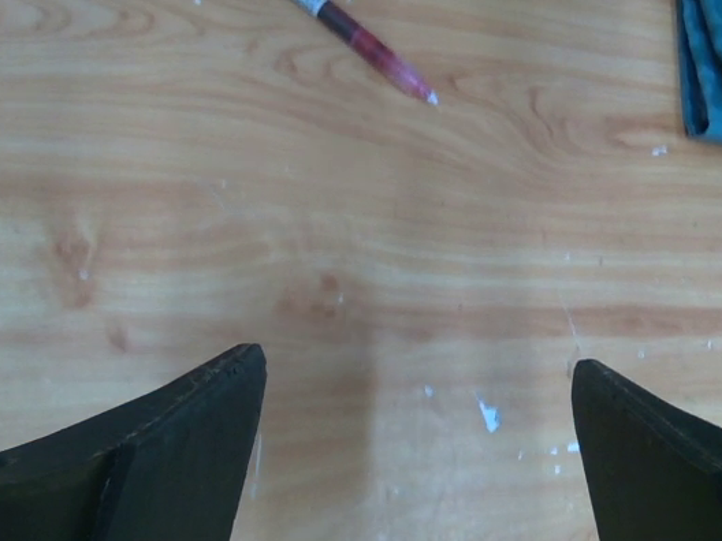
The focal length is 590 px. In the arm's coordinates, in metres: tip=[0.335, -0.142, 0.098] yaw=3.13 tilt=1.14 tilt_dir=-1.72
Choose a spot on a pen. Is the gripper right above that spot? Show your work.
Pen: at (373, 48)
Spot straight below the gripper: (355, 390)
Offset right in the picture ≈ -0.002 m
Offset up in the picture ≈ 0.142 m
Picture right, in the arm's axes = (cos(yaw), sin(yaw)) = (cos(3.13), sin(3.13)) = (-1.000, 0.012)
Picture up, in the arm's axes = (-sin(yaw), cos(yaw)) = (-0.012, -1.000)
Move = offset right × picture right + offset up × picture up = -0.002 × (-1.000, 0.012) + 0.142 × (-0.012, -1.000) = (0.000, -0.142) m
Target = tip + move = (0.335, -0.142) + (0.000, -0.142) = (0.335, -0.284) m
Length of the move = √(0.000² + (-0.142)²) = 0.142 m
Lined up (within 0.02 m)? 0.142 ≥ 0.02, so no
